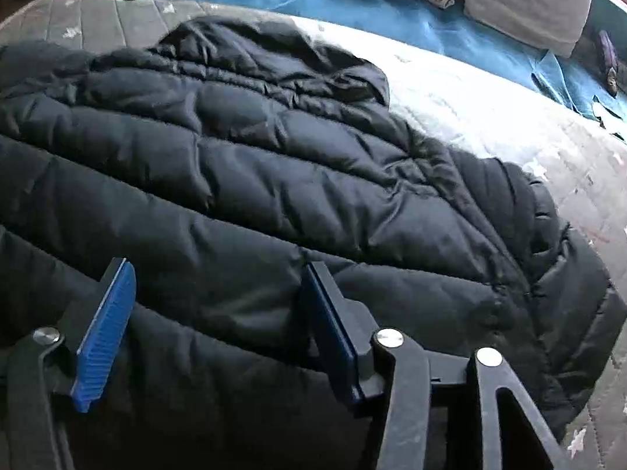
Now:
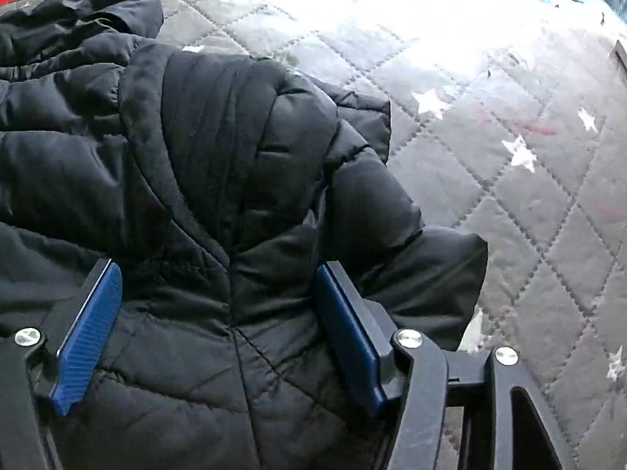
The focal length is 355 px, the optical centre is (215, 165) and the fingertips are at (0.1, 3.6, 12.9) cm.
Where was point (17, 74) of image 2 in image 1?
[270, 92]
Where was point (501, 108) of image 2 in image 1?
[582, 220]
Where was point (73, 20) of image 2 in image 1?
[317, 70]
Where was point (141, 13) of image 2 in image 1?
[385, 88]
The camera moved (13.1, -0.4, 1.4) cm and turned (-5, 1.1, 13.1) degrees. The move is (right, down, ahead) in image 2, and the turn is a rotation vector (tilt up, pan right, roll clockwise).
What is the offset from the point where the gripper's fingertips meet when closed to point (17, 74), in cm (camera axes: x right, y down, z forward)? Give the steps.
In image 1: (270, 92)
Lens distortion: too large to triangulate
Estimated depth ≈ 17.6 cm
Right of the camera ≈ -11.4 cm
Down from the camera ≈ -5.2 cm
Offset = (right, down, depth) - fingertips = (-11.4, -5.2, 17.6) - (0.1, 3.6, 12.9) = (-11.5, -8.8, 4.7) cm
Is that point where the fingertips would close? no
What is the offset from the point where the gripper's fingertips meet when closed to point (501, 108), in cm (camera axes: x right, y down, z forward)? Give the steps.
In image 1: (582, 220)
Lens distortion: too large to triangulate
Estimated depth ≈ 15.5 cm
Right of the camera ≈ 16.8 cm
Down from the camera ≈ -3.4 cm
Offset = (right, down, depth) - fingertips = (16.8, -3.4, 15.5) - (0.1, 3.6, 12.9) = (16.7, -7.0, 2.6) cm
Is that point where the fingertips would close? no
